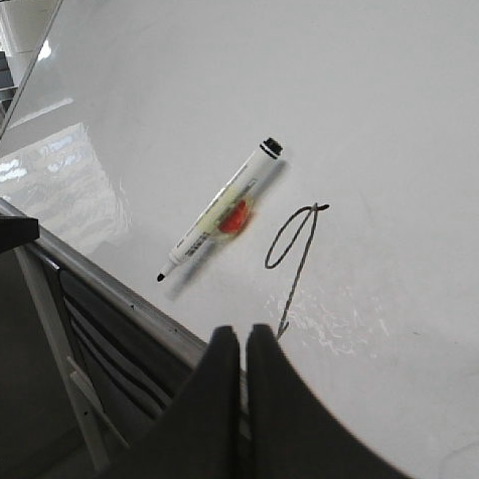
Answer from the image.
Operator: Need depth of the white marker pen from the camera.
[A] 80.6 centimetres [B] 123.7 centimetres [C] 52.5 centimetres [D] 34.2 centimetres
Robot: D
